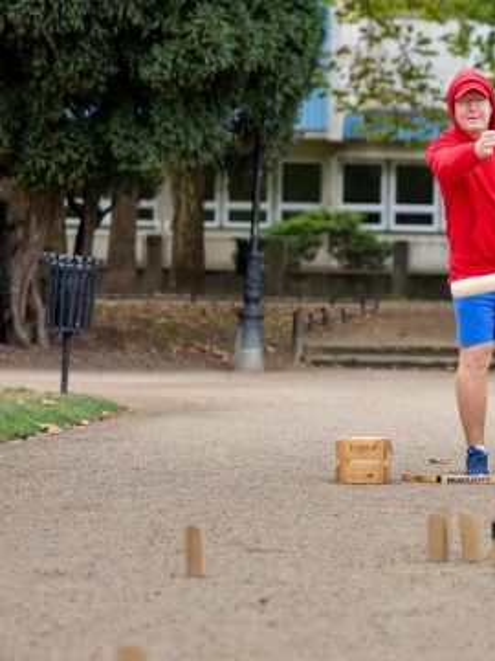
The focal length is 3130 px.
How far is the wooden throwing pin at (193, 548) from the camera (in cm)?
1062.2
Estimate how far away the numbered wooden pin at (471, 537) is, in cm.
1095.8
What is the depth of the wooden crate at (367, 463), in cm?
1531.3
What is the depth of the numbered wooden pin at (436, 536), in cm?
1110.4
